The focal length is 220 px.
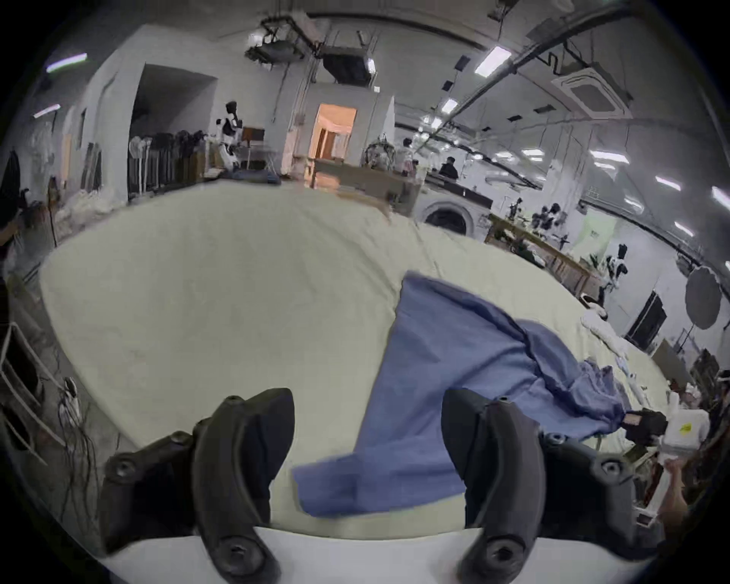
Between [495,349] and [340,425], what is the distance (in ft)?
0.939

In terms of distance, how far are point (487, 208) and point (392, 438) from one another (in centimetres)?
174.7

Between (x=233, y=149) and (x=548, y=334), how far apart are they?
4.334 m

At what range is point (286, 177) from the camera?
509.5 centimetres

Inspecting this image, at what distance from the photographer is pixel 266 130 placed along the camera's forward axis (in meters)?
4.485

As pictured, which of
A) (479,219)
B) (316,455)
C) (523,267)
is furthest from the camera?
(479,219)

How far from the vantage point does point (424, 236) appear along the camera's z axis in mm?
787

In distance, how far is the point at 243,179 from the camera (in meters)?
0.819

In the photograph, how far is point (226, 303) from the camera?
0.846 feet

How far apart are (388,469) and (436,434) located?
0.069 m

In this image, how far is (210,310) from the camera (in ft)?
0.789

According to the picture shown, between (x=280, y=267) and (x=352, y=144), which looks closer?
(x=280, y=267)

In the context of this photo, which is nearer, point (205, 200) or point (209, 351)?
point (209, 351)

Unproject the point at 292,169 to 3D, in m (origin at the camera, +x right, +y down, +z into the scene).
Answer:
(-2.146, -3.637, 5.501)

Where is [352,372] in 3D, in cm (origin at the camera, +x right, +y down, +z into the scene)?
(-1.4, 9.0, 23.5)

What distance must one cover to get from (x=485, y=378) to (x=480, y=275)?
42.7cm

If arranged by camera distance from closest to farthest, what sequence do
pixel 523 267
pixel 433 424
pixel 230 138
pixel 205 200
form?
pixel 433 424 → pixel 205 200 → pixel 523 267 → pixel 230 138

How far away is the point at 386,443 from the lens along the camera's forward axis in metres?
0.182

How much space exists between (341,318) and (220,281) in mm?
197

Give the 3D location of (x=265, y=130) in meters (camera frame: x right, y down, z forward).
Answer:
(-2.758, -4.493, 4.469)

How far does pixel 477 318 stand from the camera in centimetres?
39.4

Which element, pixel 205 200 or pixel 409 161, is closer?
pixel 205 200

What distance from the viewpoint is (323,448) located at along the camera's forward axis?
16.3cm
